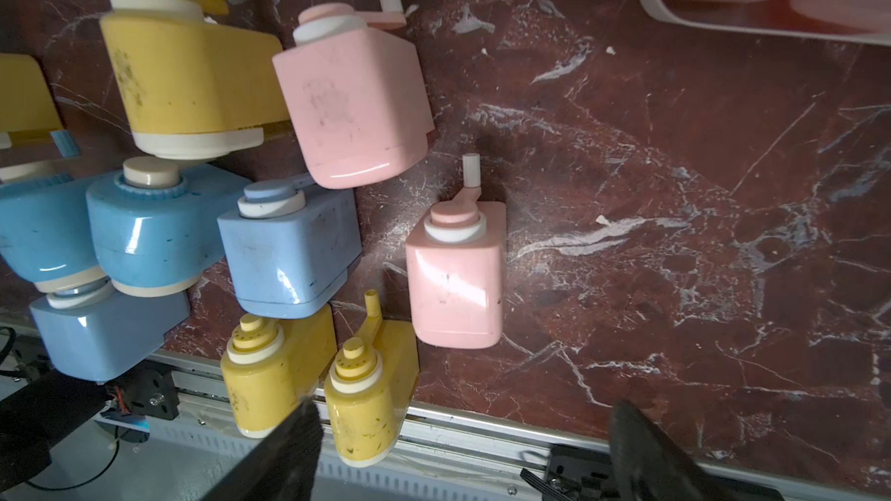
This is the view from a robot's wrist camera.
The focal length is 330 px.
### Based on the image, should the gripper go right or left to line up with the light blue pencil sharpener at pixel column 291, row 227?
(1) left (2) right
1

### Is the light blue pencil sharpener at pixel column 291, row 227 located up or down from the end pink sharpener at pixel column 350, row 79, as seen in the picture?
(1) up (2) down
2

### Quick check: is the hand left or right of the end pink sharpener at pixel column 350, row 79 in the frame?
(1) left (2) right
2

